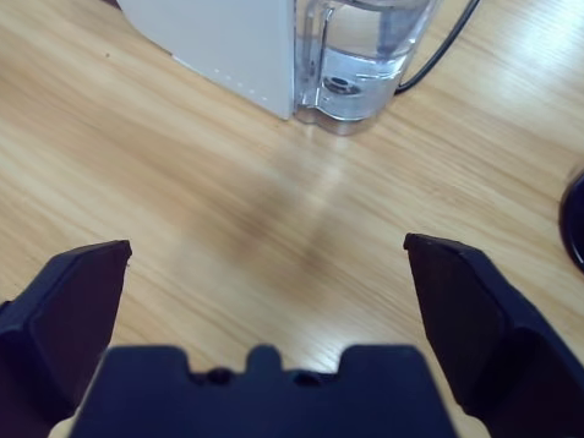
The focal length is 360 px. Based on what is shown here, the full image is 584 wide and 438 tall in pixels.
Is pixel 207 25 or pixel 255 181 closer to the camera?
pixel 207 25

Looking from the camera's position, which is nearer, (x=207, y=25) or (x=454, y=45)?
(x=207, y=25)

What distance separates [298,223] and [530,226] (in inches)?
7.30

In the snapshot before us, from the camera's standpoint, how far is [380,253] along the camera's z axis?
299 mm

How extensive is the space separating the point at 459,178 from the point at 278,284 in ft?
0.568

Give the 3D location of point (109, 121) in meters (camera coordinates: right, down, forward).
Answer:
(-0.166, -0.088, 0.332)

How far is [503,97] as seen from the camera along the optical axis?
0.331m

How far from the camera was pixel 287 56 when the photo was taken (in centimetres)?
24.7

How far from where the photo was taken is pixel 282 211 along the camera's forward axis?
30.9cm

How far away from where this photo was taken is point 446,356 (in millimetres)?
99

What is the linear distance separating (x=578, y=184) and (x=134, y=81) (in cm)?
38.5

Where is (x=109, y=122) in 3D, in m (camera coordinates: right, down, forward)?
(-0.165, -0.087, 0.332)

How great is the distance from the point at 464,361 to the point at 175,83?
331mm

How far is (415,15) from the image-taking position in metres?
0.203

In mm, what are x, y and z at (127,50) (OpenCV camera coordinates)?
(-153, -156, 349)

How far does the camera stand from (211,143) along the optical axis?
0.325m

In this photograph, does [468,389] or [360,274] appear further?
[360,274]

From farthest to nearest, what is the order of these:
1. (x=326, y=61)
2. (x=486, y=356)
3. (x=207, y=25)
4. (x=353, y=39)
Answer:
(x=207, y=25) → (x=326, y=61) → (x=353, y=39) → (x=486, y=356)

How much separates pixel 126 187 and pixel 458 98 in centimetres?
29.6

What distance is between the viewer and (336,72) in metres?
0.252

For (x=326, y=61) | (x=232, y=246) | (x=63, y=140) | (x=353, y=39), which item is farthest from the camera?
(x=63, y=140)

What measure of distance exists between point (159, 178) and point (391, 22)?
0.697 ft

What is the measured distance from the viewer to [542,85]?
33.3 cm
